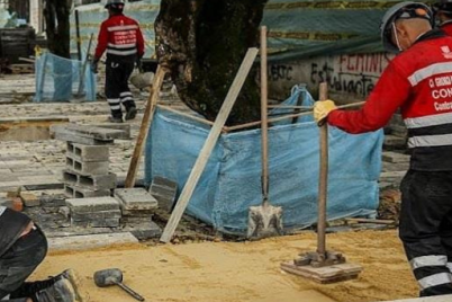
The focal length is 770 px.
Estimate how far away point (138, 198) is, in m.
6.793
